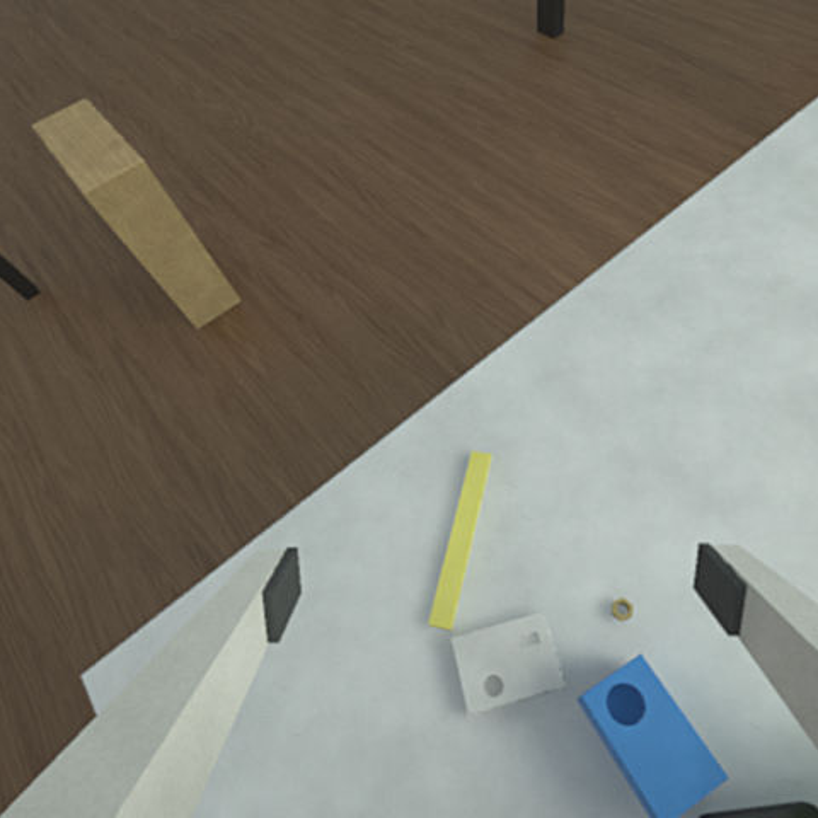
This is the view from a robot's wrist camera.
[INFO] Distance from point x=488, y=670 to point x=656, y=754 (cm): 10.7
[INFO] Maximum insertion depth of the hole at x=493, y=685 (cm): 0.6
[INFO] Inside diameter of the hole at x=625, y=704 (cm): 2.1
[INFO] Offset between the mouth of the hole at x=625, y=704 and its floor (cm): 1.5
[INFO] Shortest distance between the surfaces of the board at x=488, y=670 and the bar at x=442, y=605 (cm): 0.6
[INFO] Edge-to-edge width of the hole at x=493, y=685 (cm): 1.3
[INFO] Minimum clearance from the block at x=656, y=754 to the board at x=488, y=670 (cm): 0.9
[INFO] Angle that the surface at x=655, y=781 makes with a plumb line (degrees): 90
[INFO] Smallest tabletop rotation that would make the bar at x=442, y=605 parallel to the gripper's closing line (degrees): 76
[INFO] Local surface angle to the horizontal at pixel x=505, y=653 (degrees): 0
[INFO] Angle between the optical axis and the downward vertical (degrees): 33
